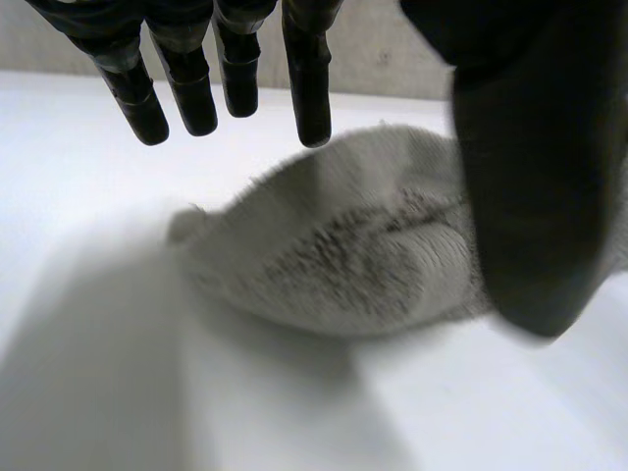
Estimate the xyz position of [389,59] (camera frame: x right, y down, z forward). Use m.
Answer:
(0.148, -0.359, 0.767)

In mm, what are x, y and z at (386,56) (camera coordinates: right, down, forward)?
(142, -363, 763)

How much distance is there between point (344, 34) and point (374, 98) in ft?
0.43

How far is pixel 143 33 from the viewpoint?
0.61 m

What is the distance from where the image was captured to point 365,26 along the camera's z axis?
0.72m

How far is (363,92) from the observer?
2.572 feet

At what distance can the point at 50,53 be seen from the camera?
1.921 feet

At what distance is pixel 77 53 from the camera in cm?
59.5

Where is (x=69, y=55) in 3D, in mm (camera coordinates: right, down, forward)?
(-383, -286, 594)

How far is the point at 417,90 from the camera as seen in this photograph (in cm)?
82.2

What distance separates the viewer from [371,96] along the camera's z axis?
0.78 meters

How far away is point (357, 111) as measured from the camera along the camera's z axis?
2.126 ft

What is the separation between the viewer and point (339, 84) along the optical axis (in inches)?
29.92
